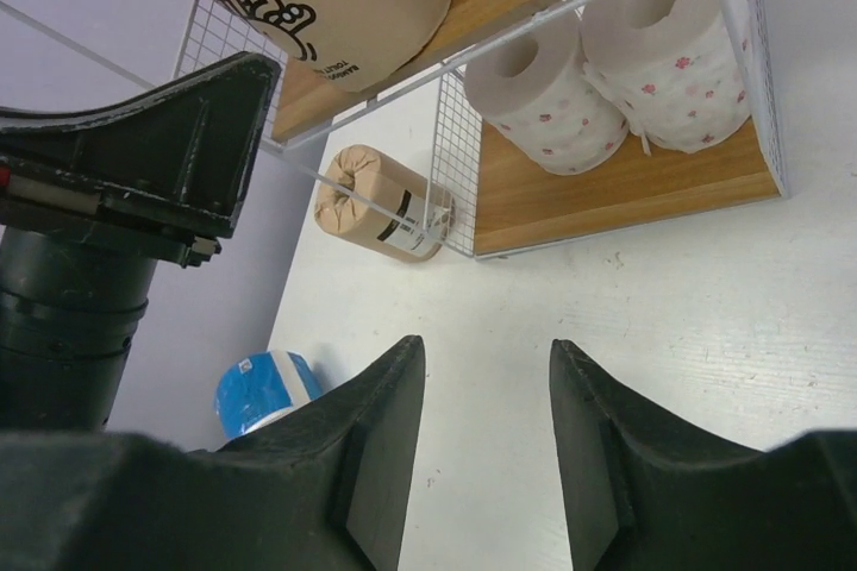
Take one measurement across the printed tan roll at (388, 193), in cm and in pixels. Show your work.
Actual size: about 9.6 cm
Opposite edges: (367, 248), (400, 164)
Apparent size = sqrt((400 - 367)^2 + (248 - 164)^2) = 90 px
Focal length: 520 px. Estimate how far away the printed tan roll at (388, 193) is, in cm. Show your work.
Distance = focal length * actual size / apparent size = 520 * 9.6 / 90 = 55.5 cm
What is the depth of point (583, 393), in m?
0.099
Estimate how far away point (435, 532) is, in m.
0.497
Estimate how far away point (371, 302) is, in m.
0.642
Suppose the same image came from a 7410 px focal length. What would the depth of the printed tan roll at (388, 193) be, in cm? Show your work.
Distance = focal length * actual size / apparent size = 7410 * 9.6 / 90 = 790.4 cm
